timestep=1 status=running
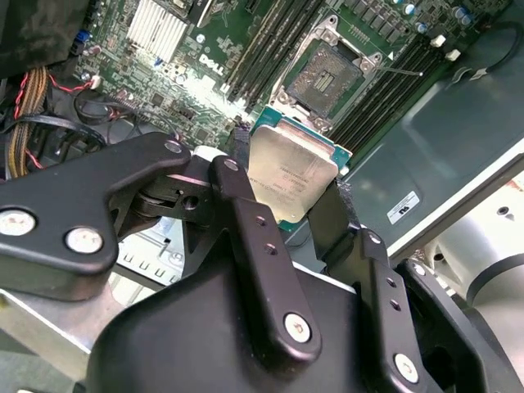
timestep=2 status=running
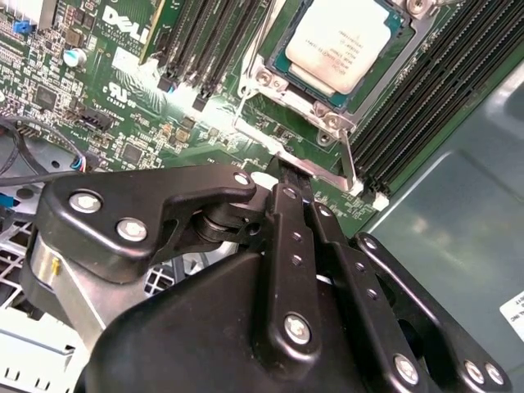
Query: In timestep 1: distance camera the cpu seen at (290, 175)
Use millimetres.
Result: Roughly 151 millimeters from the viewpoint.
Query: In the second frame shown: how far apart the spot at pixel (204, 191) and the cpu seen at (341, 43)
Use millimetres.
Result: Roughly 117 millimeters in a straight line.
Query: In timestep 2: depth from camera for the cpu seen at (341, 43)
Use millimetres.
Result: Around 165 millimeters.
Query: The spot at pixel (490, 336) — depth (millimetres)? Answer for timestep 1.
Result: 315 millimeters, roughly.
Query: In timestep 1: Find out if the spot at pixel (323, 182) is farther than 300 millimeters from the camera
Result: no
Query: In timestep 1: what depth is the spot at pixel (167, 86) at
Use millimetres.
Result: About 334 millimeters from the camera.
